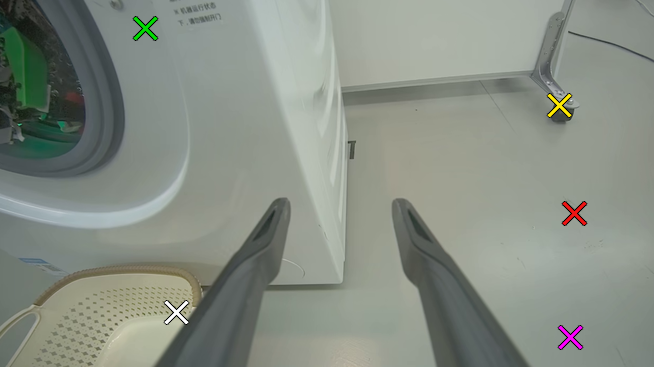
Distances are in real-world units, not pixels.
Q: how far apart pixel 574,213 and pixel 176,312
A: 72.4 cm
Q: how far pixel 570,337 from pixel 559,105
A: 54.5 cm
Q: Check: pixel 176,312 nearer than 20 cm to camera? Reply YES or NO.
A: NO
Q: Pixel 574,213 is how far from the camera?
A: 46.6 cm
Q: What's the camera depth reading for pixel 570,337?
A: 33.8 cm
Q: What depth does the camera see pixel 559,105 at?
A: 61.5 cm
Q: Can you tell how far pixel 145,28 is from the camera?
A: 16.6 cm
